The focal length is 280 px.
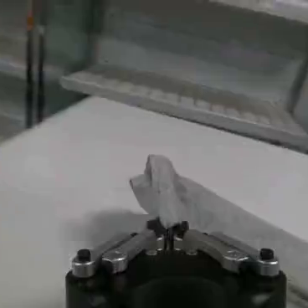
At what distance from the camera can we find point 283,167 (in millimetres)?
511

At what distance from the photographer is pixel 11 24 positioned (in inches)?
50.71

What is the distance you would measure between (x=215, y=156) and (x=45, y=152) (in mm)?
279

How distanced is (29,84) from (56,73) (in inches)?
4.49

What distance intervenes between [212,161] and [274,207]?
4.93 inches

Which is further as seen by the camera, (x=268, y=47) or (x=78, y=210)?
(x=268, y=47)

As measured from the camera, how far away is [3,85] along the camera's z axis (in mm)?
1326

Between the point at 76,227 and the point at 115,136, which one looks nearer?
the point at 76,227

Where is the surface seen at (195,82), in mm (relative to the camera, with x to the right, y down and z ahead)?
(190, -329, 1281)

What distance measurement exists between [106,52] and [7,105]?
56.6cm

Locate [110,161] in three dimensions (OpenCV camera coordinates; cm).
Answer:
(-6.2, 1.0, 39.6)

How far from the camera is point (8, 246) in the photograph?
23.1cm

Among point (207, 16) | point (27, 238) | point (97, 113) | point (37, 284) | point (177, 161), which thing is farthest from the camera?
point (207, 16)

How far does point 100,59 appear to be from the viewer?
4.204 feet

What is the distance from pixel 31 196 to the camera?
292 millimetres

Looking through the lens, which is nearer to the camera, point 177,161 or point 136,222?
point 136,222

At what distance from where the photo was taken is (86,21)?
1.138 meters

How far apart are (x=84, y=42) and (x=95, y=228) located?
1056 mm

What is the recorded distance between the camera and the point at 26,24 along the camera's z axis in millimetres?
1275

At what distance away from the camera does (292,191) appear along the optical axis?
43.4 centimetres

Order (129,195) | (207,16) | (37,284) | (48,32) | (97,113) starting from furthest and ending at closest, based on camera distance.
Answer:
1. (207,16)
2. (48,32)
3. (97,113)
4. (129,195)
5. (37,284)

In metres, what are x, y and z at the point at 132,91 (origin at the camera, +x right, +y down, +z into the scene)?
(-0.077, -0.222, 0.991)

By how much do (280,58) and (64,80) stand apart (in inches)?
35.51
